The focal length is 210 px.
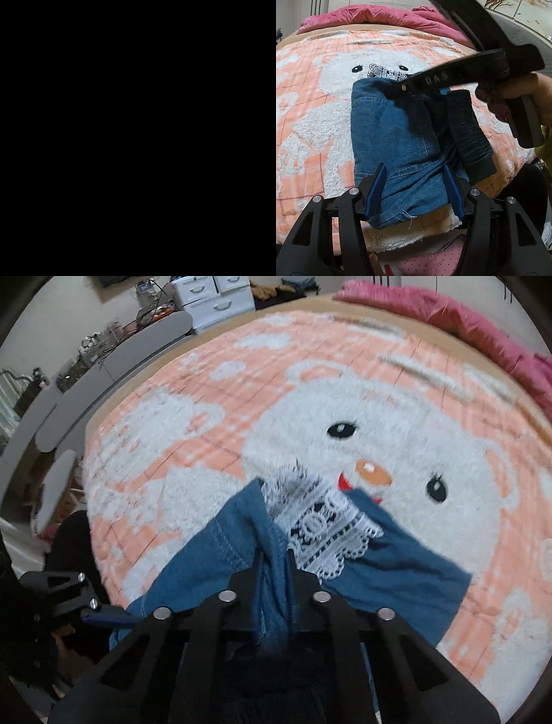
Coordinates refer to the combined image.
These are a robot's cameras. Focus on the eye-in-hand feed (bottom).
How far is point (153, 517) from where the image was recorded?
0.624 ft

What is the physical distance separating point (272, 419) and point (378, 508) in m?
0.152

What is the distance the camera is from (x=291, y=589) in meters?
0.084

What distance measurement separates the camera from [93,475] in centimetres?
26.2

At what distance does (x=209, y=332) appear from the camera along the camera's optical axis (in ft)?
1.664

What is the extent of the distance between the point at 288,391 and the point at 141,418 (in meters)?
0.246

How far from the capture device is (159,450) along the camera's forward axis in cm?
23.6

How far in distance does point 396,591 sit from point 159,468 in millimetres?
256

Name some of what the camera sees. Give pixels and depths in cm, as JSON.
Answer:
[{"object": "peach blanket", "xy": [214, 421], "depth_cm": 24.4}]

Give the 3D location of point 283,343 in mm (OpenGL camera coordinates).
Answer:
(18, 306, -322)

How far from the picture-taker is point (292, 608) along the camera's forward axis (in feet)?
0.239

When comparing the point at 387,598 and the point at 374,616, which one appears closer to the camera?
the point at 374,616

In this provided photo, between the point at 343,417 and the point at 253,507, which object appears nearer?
the point at 253,507

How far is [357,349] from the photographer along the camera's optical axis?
0.921 ft

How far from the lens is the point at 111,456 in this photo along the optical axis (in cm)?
26.1

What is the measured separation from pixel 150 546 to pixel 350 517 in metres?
0.177

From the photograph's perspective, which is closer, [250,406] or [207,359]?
[250,406]

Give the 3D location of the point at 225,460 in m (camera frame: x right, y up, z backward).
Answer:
(-0.050, 0.043, -0.207)
